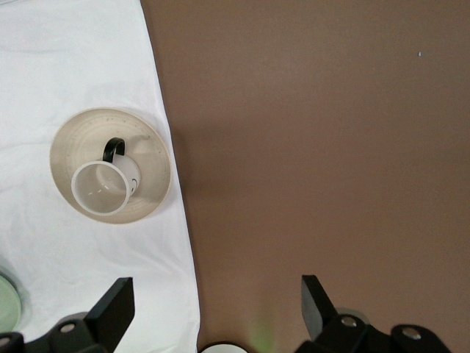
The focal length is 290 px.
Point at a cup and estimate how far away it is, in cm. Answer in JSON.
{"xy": [103, 184], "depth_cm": 55.9}
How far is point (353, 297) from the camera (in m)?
0.664
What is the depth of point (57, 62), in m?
0.499
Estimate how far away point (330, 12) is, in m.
0.495
